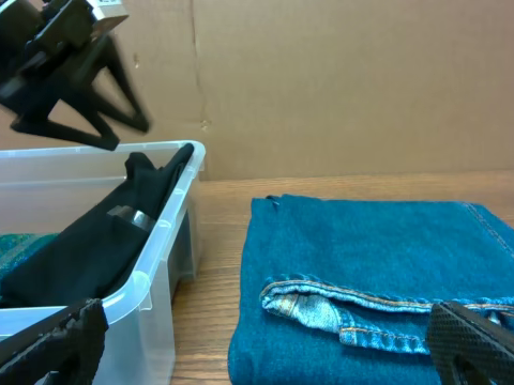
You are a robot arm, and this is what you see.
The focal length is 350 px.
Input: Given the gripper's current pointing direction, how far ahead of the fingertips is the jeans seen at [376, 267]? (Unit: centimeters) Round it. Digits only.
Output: 20
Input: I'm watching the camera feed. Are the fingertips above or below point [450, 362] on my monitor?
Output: above
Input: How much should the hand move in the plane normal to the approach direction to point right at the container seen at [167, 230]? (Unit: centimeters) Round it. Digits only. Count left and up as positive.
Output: 7, -5
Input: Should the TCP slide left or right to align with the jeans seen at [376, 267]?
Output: right
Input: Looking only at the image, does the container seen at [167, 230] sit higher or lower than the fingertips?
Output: higher
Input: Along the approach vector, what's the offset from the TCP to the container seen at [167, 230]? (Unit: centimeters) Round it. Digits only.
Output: 13
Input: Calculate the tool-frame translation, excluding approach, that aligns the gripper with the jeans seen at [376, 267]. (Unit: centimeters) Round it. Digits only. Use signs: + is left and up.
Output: -10, -13
